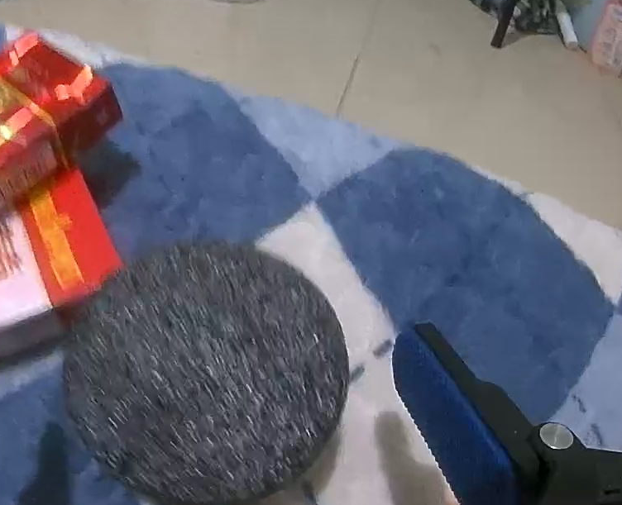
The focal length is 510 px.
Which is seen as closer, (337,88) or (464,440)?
(464,440)

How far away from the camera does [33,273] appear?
158 mm

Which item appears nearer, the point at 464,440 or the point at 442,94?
the point at 464,440

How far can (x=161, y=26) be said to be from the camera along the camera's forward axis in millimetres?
1202

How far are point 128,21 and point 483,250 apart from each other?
1.255 metres

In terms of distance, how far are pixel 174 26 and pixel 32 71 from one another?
3.856ft

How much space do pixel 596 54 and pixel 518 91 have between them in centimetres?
54.8

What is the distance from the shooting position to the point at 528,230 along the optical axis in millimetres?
228

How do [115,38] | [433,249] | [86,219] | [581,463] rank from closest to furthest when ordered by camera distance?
1. [581,463]
2. [86,219]
3. [433,249]
4. [115,38]

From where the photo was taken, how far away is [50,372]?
0.165 metres

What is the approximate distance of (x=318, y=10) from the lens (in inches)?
54.95

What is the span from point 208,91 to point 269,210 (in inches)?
3.07

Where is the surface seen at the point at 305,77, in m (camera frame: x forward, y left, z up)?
(1.195, 0.003, 0.415)

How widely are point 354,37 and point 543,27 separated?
87.0cm

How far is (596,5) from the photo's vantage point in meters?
1.506

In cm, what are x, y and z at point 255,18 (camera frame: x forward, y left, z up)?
(130.2, 13.0, 63.1)

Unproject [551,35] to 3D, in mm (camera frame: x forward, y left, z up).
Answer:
(1671, -943, 745)

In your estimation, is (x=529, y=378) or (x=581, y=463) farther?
(x=529, y=378)

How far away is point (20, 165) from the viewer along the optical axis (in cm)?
16.2

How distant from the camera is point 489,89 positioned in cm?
135.5

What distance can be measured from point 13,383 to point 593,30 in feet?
6.524

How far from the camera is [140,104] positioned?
234 mm

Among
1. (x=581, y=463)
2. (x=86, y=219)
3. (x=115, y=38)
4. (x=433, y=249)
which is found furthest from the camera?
(x=115, y=38)
